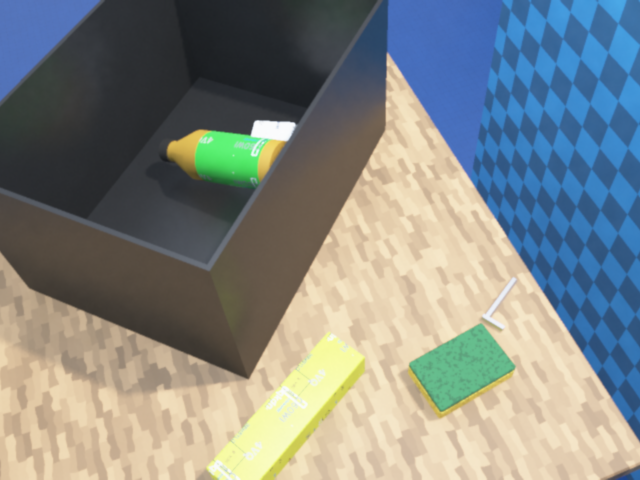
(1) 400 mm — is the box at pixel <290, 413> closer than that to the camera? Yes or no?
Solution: No
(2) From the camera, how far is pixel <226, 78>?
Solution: 1005 mm
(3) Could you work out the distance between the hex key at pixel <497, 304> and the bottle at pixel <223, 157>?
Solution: 358 mm
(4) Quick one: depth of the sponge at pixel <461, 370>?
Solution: 714 mm
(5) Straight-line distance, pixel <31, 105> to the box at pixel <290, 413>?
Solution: 422 mm
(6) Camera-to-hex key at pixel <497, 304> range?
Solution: 775 mm
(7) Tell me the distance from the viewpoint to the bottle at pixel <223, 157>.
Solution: 812 mm
